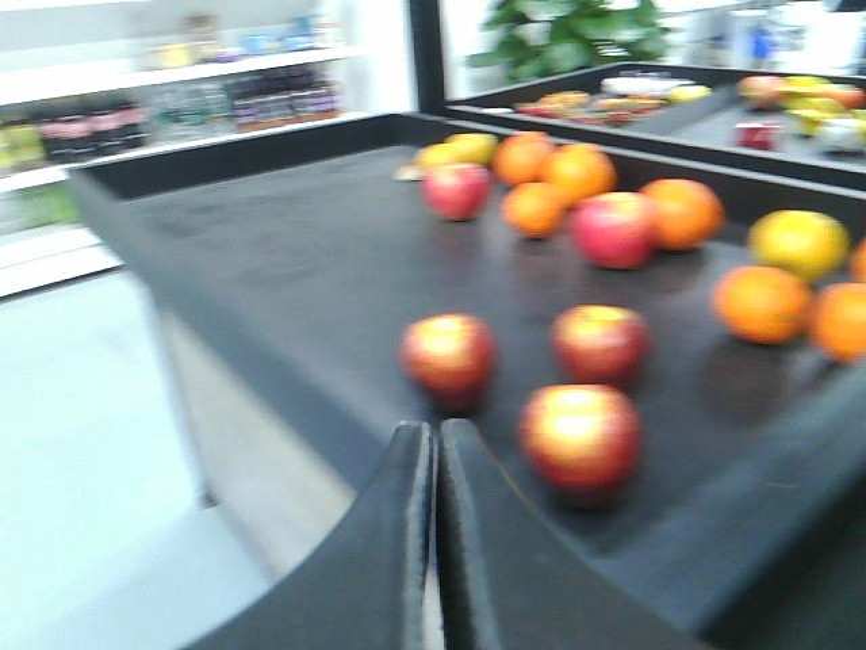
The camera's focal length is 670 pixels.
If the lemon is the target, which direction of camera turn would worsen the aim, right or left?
left
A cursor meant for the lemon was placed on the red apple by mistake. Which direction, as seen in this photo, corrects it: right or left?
right
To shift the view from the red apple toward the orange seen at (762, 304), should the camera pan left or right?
right
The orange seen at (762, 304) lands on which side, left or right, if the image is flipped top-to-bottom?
right
